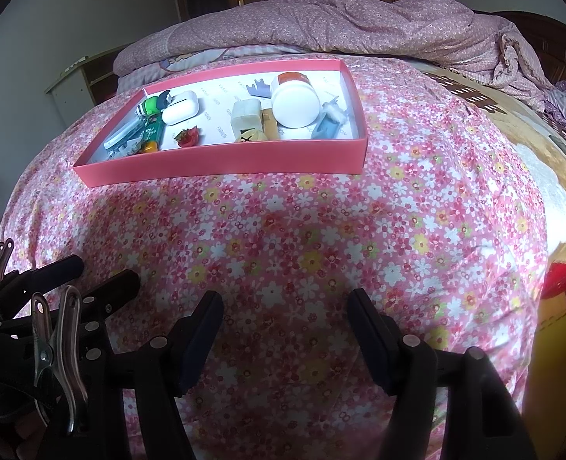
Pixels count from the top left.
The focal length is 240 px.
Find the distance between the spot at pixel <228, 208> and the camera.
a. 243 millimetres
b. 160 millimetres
b
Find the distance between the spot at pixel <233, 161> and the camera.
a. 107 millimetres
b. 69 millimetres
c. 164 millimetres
c
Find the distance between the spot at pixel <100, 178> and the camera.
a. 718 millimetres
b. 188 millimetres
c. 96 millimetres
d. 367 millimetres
b
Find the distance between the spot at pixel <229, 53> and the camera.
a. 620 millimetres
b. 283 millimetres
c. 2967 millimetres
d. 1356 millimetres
a
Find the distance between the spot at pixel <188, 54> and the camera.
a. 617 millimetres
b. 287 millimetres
a
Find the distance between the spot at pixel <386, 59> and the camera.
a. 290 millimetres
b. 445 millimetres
b
